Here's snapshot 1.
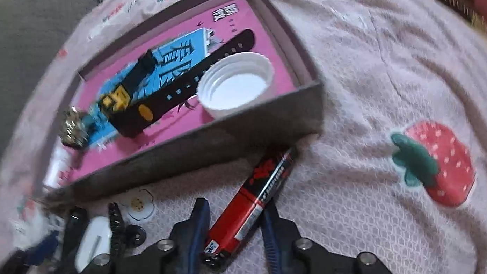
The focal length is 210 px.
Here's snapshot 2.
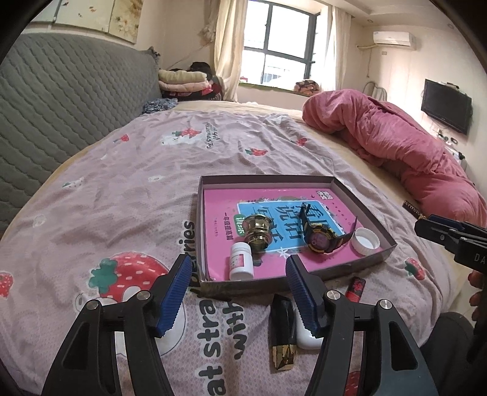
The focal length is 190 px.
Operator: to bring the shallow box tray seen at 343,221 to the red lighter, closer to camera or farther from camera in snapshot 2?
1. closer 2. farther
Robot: 1
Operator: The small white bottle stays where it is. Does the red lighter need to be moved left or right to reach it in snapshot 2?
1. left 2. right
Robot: 1
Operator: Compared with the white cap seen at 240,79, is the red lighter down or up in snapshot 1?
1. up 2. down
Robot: 2
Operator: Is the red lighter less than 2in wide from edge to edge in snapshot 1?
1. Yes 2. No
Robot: 1
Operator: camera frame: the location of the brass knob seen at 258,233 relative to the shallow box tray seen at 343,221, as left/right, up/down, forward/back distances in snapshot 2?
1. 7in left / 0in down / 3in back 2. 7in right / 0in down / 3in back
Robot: 1
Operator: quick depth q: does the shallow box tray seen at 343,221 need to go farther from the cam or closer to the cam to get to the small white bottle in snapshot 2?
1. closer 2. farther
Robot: 1
